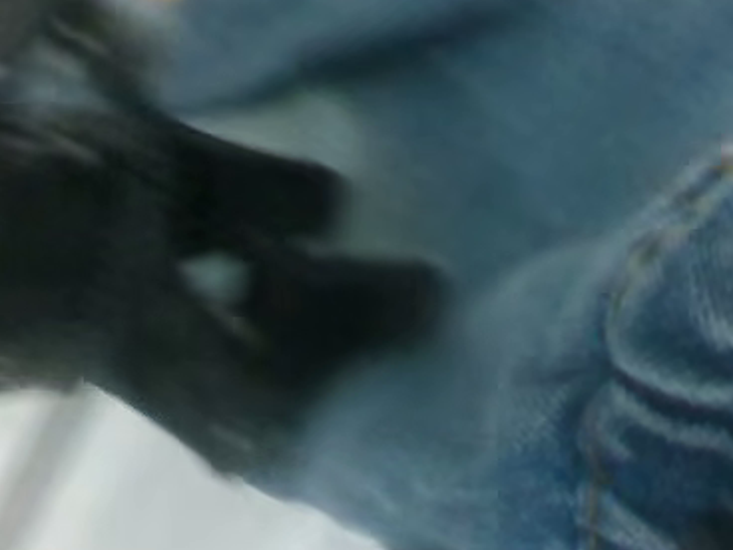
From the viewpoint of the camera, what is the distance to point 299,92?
0.416 m

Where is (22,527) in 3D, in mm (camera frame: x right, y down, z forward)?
(-140, 103, 498)

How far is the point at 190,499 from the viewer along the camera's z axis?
434 millimetres

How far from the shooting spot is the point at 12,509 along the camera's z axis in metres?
0.505

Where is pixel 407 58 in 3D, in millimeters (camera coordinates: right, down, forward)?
(13, -71, 398)

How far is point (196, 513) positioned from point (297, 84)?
0.155m

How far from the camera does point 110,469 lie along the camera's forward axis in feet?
1.541

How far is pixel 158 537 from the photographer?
44.0cm

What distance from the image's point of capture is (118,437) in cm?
47.3

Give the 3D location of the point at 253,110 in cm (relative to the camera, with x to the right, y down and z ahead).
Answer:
(-3.9, -5.7, 42.1)

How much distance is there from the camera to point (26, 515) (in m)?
0.497

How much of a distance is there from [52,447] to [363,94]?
20.6 cm

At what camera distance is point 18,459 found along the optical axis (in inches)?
20.19

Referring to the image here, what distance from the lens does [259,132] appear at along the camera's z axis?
0.415m
